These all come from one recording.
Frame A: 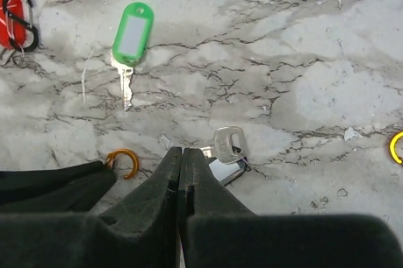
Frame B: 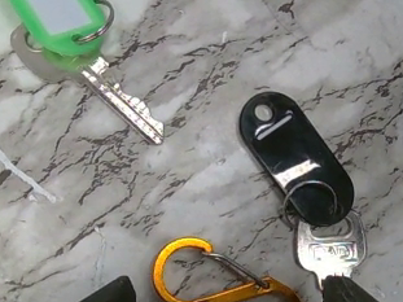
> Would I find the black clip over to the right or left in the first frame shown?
left
